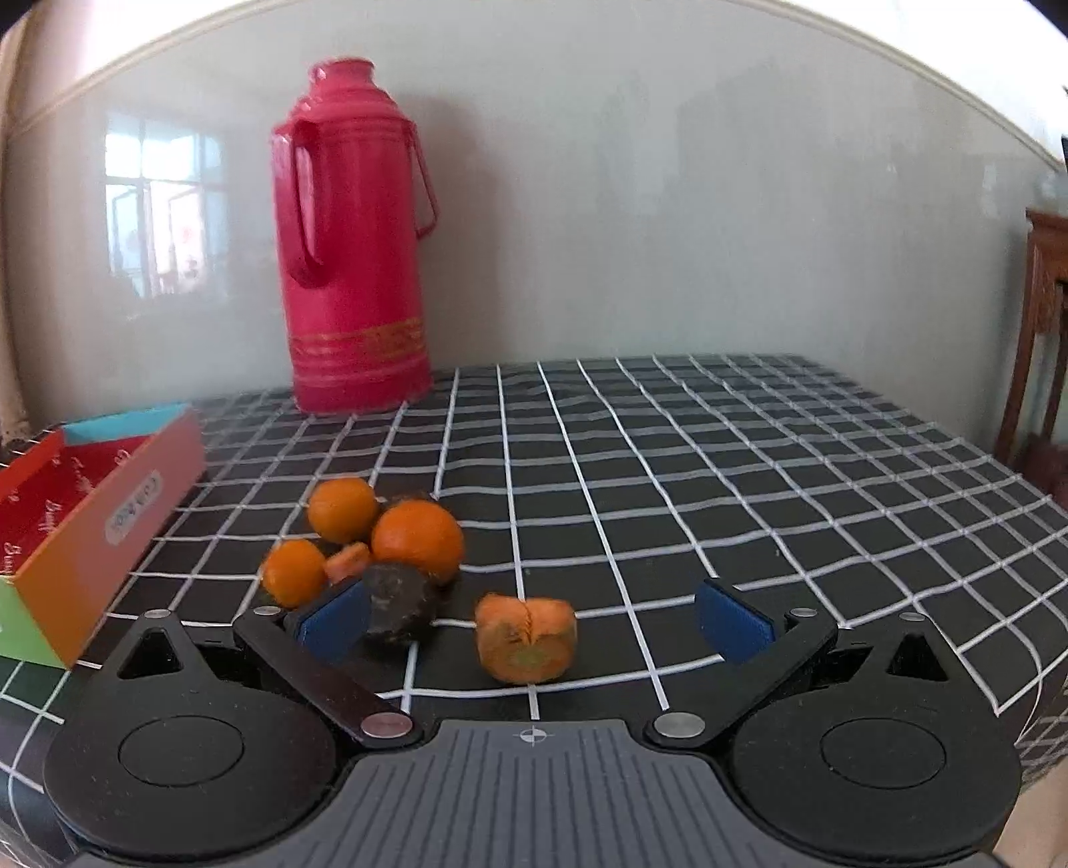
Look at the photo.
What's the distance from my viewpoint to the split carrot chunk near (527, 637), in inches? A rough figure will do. roughly 6 in
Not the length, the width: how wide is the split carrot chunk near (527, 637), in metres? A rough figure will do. roughly 0.03 m
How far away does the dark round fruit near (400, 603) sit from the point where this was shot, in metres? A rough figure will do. roughly 0.18 m
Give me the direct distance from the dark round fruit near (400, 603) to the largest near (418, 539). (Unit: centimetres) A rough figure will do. roughly 3 cm
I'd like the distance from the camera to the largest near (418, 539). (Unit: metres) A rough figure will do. roughly 0.20 m
